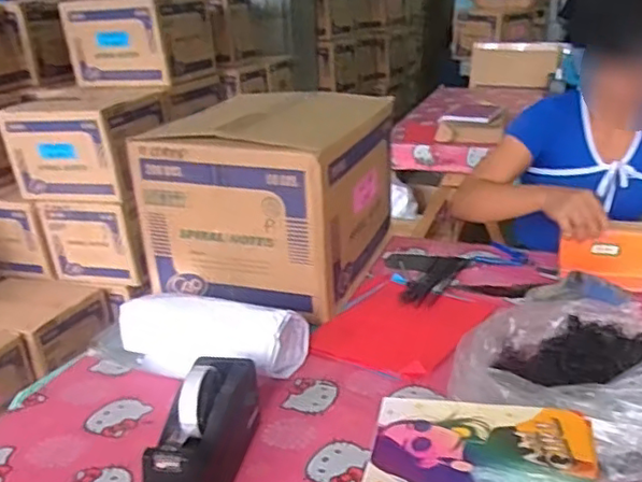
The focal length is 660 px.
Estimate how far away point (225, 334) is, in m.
0.914
